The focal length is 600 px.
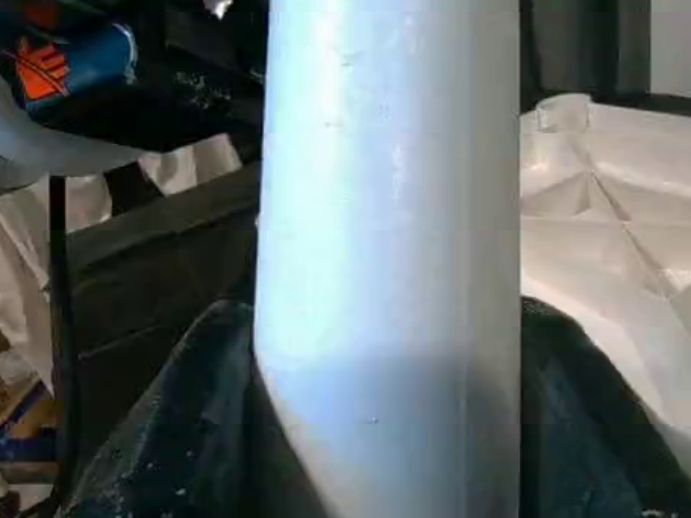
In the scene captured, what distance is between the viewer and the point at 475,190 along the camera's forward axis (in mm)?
87

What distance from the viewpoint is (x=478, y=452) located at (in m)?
0.080

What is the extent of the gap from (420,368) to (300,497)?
0.078 feet

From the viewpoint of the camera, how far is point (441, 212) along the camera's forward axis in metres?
0.084

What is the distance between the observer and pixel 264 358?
8.7cm

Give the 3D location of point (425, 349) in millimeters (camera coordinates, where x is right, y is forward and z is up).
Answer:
(11, 80, -12)

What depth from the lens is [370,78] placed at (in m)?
0.088

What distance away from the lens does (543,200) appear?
1.560 ft

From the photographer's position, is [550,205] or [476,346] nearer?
[476,346]

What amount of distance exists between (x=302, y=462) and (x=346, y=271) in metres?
0.027

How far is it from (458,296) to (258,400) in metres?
0.032

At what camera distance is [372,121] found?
87 millimetres

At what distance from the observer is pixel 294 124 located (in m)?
0.093

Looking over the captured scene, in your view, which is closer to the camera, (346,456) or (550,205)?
(346,456)

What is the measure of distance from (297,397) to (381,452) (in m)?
0.014

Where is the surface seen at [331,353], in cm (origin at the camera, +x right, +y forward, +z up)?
(-0.2, 8.1, -1.3)

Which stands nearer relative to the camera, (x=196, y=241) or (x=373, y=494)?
(x=373, y=494)
